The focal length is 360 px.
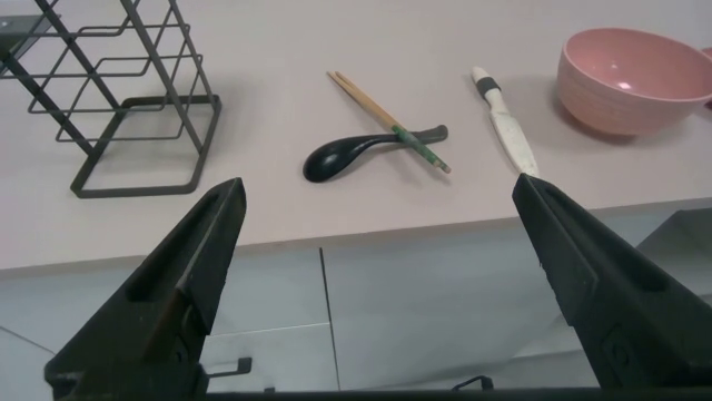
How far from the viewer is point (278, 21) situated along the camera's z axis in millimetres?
587

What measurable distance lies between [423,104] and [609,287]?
386mm

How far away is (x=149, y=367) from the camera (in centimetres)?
6.5

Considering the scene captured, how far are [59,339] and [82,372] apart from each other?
1.646 ft

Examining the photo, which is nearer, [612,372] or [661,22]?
[612,372]

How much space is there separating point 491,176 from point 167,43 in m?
0.49

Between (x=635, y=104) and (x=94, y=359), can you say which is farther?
(x=635, y=104)

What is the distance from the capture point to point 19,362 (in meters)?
0.47

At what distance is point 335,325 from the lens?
0.52 metres

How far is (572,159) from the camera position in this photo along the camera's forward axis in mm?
377

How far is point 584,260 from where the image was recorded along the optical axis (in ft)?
0.29

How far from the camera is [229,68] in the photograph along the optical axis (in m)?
0.49

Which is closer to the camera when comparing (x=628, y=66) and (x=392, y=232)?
(x=392, y=232)

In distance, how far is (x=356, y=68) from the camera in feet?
1.61

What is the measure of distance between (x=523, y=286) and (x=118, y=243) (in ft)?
1.60

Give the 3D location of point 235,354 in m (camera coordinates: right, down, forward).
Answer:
(-0.186, 0.233, 0.566)

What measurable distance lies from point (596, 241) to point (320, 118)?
0.36 metres

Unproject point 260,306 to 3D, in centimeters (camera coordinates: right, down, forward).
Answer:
(-11.2, 12.1, 43.5)

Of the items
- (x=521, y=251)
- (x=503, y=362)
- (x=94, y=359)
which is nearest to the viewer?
(x=94, y=359)

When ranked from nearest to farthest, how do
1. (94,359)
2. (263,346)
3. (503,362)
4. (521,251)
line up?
(94,359), (521,251), (263,346), (503,362)

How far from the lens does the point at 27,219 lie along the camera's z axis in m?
0.33

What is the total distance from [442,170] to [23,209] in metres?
0.40

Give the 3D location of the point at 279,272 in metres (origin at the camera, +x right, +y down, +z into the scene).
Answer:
(-0.076, 0.068, 0.372)
